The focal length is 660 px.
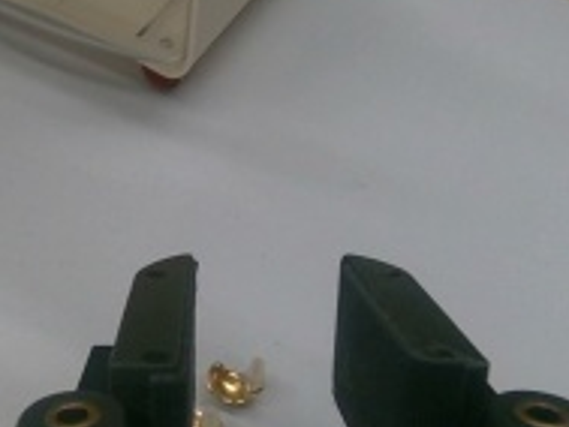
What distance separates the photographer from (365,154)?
0.814 ft

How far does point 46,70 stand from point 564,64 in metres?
0.223

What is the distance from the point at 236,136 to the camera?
24.1 cm

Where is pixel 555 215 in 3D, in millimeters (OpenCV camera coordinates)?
(95, 1, 247)

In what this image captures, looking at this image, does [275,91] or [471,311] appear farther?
[275,91]

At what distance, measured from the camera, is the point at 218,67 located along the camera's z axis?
265 millimetres

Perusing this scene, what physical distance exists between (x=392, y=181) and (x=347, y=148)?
2.1 cm

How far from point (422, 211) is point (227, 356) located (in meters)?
0.092

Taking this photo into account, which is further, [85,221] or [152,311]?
[85,221]

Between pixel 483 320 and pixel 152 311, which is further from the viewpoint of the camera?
pixel 483 320

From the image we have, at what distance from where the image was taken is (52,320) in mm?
175

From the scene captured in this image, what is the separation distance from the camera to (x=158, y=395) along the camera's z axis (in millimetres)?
70

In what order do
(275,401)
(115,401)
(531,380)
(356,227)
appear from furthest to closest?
1. (356,227)
2. (531,380)
3. (275,401)
4. (115,401)

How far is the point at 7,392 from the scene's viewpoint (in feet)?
0.519

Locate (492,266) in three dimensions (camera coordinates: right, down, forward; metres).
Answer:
(0.067, 0.018, 0.224)

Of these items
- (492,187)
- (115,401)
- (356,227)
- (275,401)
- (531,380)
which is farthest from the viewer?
(492,187)

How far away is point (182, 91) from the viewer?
25.1 cm

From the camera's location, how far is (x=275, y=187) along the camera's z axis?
0.227 meters

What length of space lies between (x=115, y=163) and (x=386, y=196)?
0.309 ft

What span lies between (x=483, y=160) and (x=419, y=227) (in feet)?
0.155

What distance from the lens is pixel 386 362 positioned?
7.8cm

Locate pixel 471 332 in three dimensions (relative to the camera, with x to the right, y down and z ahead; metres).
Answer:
(0.056, 0.036, 0.205)

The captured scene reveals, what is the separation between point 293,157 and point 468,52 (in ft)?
0.367
